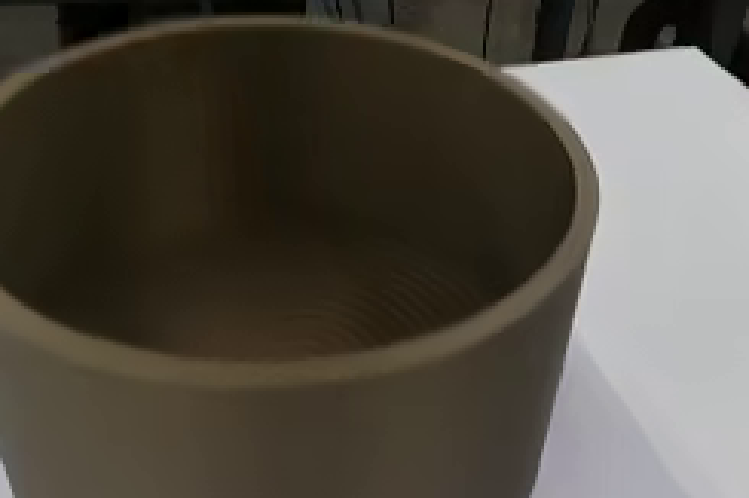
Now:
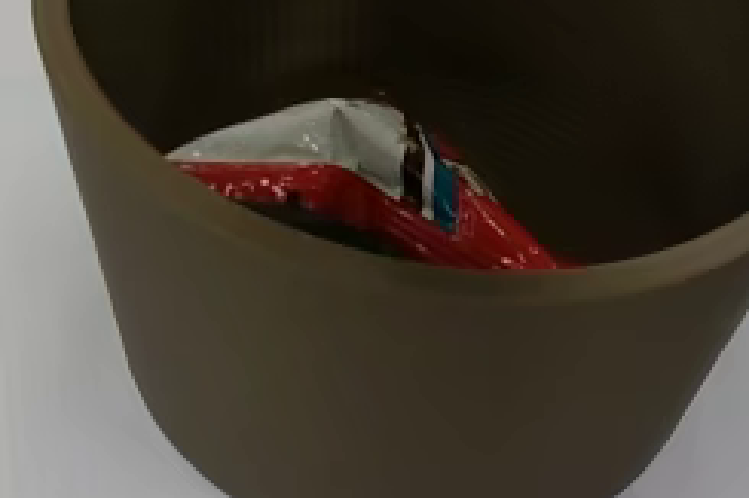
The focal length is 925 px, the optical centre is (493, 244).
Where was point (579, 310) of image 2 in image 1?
[346, 388]
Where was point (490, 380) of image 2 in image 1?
[287, 458]
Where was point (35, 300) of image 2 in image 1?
out of view
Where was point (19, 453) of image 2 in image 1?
out of view
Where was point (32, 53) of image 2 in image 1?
out of view
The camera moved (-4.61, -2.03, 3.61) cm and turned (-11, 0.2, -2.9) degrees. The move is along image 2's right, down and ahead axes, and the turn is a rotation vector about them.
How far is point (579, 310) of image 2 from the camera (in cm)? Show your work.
In image 1: (346, 388)
Lens distortion: small
Corrected for the turn = (346, 388) rotated by (11, -0.2, 2.9) degrees = (342, 202)
Shift in x = 342 − 579 = -237 px
Pixels from centre = 342 − 493 = -151 px
Depth = (focal length × move right − pixels from centre × move ahead) ÷ shift = (925 × (-4.61) − (-151) × 3.61) ÷ (-237) = (-4264.25 − (-545.11)) ÷ (-237) = -3719.14 ÷ (-237) = 15.7 cm
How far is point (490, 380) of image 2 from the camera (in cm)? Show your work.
In image 1: (287, 458)
Lens distortion: small
Corrected for the turn = (287, 458) rotated by (11, -0.2, 2.9) degrees = (283, 266)
Shift in x = 283 − 490 = -207 px
Pixels from centre = 283 − 493 = -210 px
Depth = (focal length × move right − pixels from centre × move ahead) ÷ shift = (925 × (-4.61) − (-210) × 3.61) ÷ (-207) = (-4264.25 − (-758.1)) ÷ (-207) = -3506.15 ÷ (-207) = 16.9 cm
